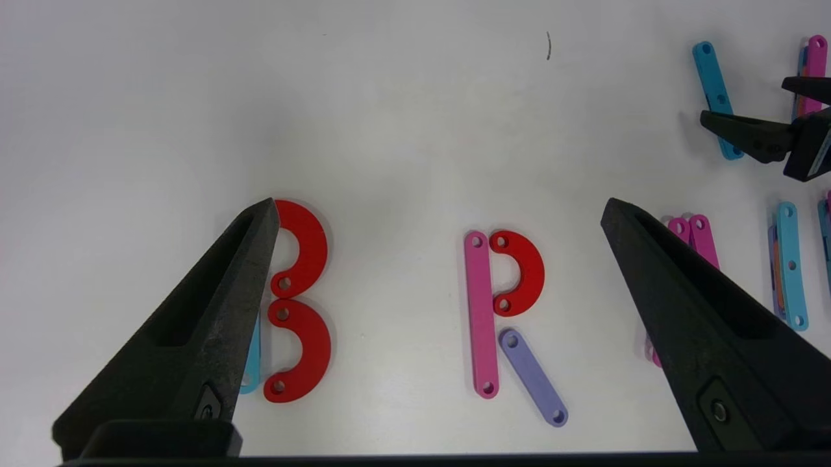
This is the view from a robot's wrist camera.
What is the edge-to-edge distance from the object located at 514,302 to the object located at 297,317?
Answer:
13.0 centimeters
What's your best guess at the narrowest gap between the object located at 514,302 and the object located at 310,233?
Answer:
13.1 centimeters
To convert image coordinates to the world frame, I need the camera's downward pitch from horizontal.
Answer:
77 deg
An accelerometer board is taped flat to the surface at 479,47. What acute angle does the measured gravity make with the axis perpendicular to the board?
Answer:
0 deg
